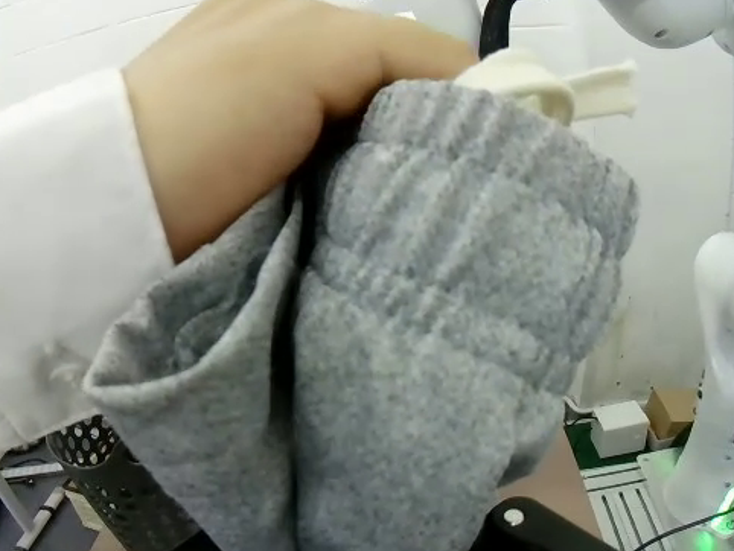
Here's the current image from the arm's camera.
point (0, 19) depth (metres) = 1.47
closer to camera (point (678, 279) vs point (600, 37)) = point (600, 37)
point (678, 279) ↔ point (724, 288) distance (metres) = 1.33
range to point (626, 457) (metres) = 1.55
3D distance between point (0, 19) and point (600, 37) (metres) = 1.99
